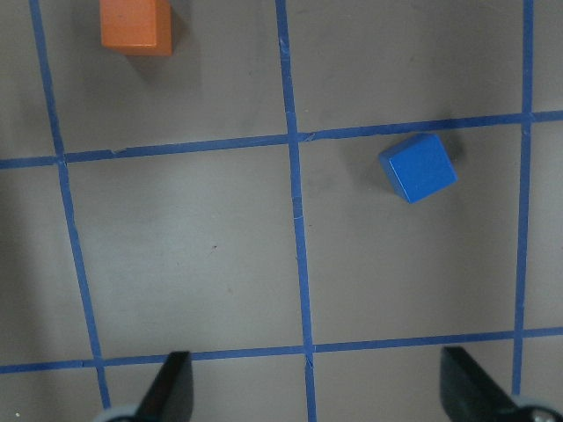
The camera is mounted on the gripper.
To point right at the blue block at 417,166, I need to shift 110 mm to the right and 74 mm up.
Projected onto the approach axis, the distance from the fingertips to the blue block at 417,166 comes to 223 mm.
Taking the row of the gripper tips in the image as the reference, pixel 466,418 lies below it.
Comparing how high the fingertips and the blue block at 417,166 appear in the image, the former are lower.
